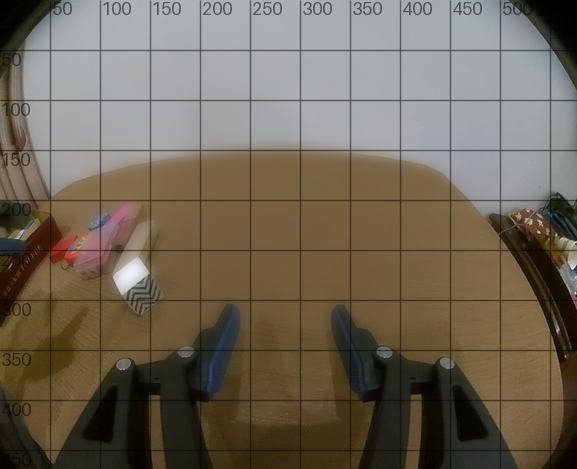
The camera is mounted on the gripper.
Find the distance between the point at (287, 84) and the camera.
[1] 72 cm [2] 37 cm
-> [2]
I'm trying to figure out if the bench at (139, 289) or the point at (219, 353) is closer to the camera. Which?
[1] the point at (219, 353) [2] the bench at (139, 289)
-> [1]
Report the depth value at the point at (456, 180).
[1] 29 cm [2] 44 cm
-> [2]
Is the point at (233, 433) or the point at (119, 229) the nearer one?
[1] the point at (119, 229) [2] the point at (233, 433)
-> [2]
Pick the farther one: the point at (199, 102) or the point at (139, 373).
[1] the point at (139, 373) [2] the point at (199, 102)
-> [2]
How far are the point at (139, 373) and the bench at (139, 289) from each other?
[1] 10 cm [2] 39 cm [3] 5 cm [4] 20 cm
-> [1]
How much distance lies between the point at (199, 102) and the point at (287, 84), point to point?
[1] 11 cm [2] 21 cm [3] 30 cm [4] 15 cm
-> [2]
